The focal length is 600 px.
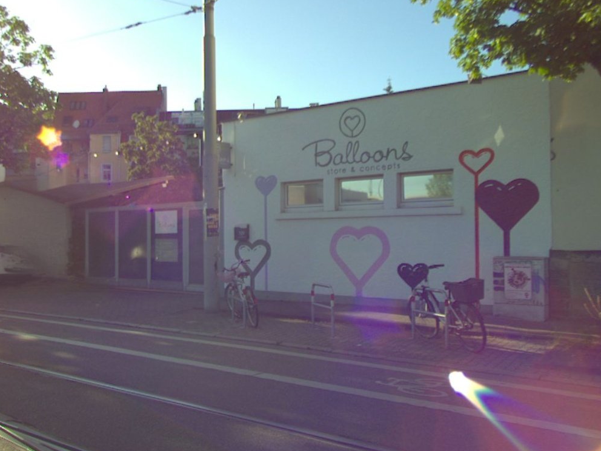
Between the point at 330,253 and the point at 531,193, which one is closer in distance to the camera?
the point at 531,193

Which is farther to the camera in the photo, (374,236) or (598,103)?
(374,236)

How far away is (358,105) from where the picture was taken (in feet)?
42.3

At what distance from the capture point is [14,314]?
42.3 feet

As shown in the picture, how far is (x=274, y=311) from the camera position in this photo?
12.4 meters

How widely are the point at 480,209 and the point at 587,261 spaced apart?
1.85 meters

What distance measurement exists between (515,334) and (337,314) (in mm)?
3239

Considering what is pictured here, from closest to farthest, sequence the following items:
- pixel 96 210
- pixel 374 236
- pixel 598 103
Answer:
pixel 598 103, pixel 374 236, pixel 96 210

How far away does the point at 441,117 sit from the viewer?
12024 millimetres

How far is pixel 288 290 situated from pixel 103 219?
273 inches

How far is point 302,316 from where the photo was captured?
38.7ft

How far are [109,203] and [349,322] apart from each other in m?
10.7

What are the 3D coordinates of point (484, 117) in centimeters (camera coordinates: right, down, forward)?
(321, -187, 1163)

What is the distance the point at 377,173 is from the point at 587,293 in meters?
4.16

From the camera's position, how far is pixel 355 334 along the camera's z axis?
1023cm

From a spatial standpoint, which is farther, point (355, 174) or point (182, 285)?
point (182, 285)

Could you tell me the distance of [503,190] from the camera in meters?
11.4

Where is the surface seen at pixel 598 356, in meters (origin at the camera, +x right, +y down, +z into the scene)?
(3.60, 1.58, 8.24)

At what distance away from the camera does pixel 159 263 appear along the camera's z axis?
16111 mm

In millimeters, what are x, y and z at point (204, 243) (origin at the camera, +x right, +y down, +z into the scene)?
(-2464, 446, 15292)

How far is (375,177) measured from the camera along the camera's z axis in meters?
12.8

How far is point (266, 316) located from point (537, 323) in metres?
4.62

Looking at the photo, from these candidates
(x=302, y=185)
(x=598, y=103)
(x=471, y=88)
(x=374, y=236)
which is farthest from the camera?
(x=302, y=185)
